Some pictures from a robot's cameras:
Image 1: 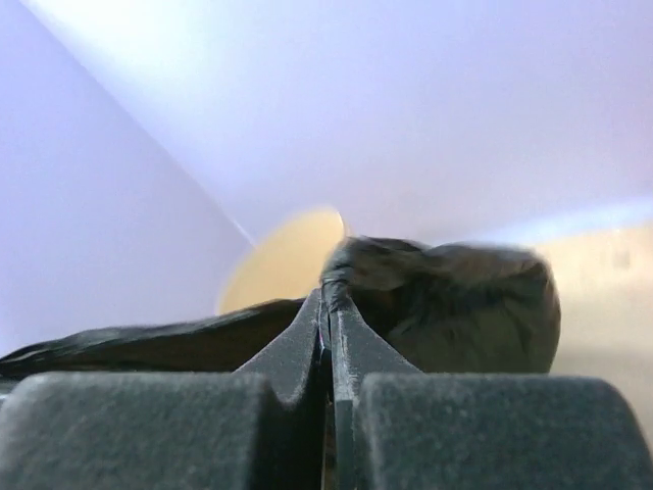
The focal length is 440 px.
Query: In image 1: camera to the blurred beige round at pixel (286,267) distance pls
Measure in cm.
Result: 73
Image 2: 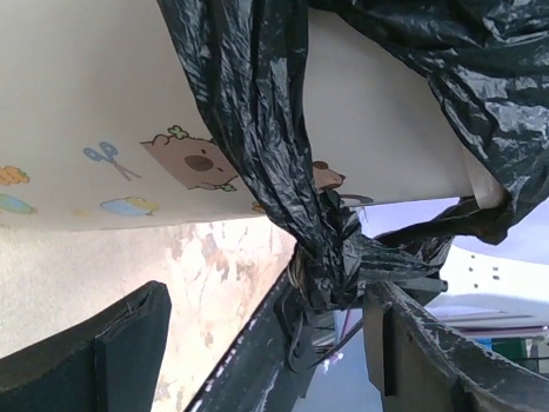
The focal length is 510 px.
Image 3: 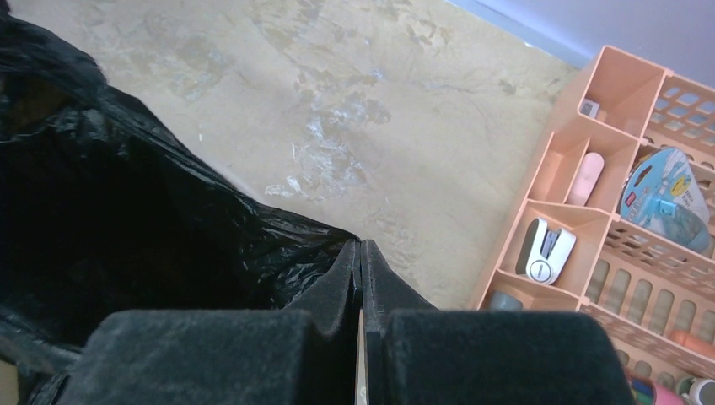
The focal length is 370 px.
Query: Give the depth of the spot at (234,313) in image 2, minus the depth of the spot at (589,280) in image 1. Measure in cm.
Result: -14
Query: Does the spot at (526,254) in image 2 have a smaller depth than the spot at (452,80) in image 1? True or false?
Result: false
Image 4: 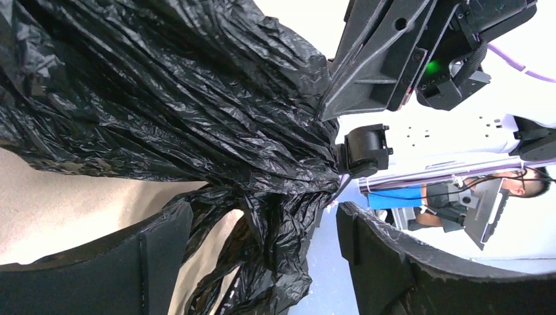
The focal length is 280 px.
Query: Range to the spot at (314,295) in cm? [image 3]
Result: 9
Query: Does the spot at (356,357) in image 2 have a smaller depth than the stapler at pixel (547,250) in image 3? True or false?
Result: false
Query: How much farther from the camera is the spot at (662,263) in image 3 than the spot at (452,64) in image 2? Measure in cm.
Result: 24
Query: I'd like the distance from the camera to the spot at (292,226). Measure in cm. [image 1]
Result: 72
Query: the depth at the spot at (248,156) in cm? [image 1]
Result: 86
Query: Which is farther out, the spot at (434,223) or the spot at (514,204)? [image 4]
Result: spot at (514,204)
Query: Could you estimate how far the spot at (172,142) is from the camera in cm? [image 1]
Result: 91
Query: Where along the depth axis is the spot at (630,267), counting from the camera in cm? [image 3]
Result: 39
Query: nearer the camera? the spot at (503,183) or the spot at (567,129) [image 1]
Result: spot at (567,129)
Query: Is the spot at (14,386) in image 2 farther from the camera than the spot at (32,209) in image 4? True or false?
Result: false
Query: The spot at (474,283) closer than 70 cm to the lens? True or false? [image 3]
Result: true
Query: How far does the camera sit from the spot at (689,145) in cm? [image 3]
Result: 42
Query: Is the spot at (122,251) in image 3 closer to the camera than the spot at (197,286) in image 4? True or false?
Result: true
